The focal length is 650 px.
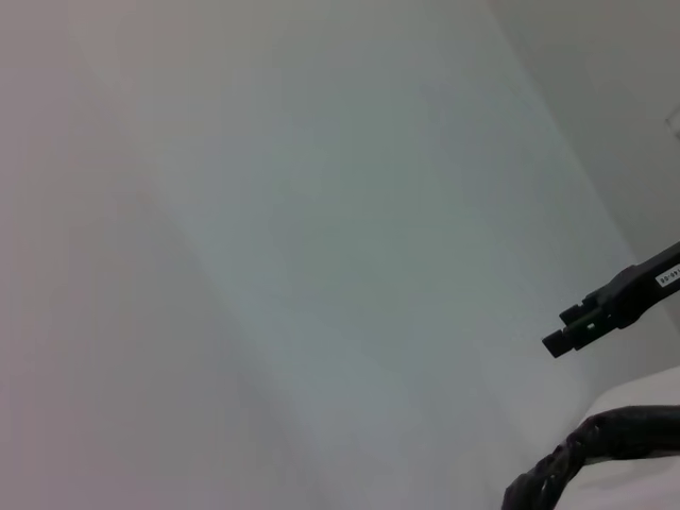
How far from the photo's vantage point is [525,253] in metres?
0.619

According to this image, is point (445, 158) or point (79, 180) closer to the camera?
point (79, 180)

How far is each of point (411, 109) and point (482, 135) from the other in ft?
0.289

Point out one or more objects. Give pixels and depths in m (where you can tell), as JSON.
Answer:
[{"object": "braided cable", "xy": [596, 445]}, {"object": "black bracket", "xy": [615, 308], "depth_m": 0.321}]

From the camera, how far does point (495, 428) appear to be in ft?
1.736

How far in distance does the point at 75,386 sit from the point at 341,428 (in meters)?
0.180

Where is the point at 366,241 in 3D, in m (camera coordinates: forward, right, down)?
(0.519, 0.027, -0.013)

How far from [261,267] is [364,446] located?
0.146 m

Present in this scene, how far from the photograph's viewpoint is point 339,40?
1.871 ft

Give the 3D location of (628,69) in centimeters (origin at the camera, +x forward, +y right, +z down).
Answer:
(66.2, 29.9, -19.1)

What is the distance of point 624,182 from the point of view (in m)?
0.696

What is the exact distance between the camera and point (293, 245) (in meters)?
0.479

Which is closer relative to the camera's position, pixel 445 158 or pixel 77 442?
pixel 77 442

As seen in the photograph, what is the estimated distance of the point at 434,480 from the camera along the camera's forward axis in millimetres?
479

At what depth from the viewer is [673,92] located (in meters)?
0.640

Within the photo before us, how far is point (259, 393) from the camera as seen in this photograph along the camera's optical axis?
0.426 metres

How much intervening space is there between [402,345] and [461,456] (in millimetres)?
95
